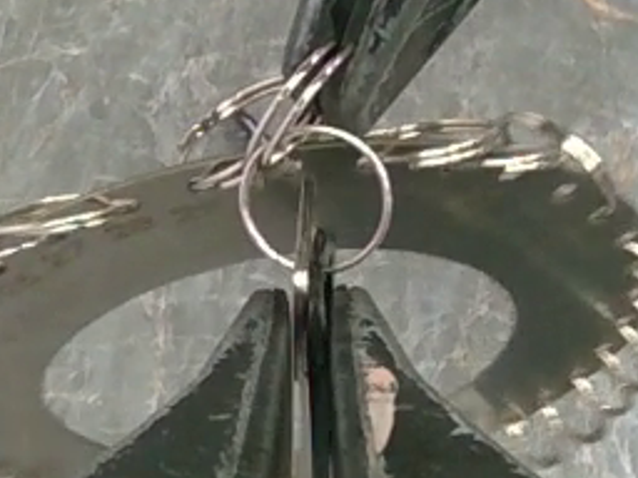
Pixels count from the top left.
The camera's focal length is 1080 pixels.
distance from camera to pixel [509, 85] (cm)? A rough figure will do.
Somewhere near 54 centimetres.
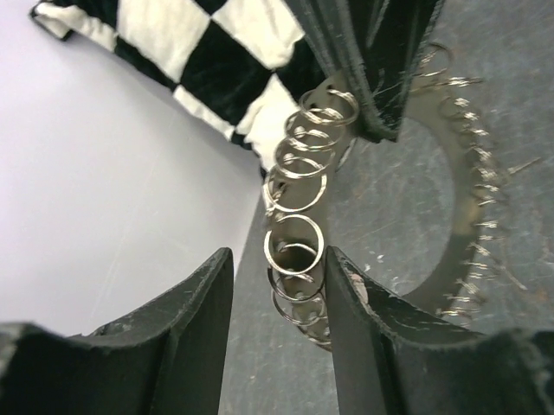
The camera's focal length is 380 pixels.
distance from camera to pixel [367, 25] (cm)? A rough figure will do.
Somewhere near 14 centimetres.
